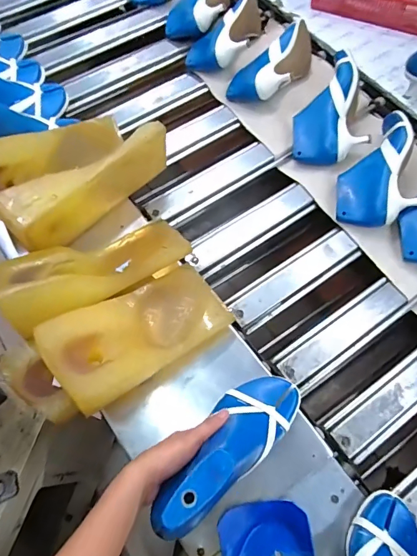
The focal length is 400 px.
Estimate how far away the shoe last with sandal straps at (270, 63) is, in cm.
90.8
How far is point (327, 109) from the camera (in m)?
0.80
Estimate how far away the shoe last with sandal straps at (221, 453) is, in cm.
53.0
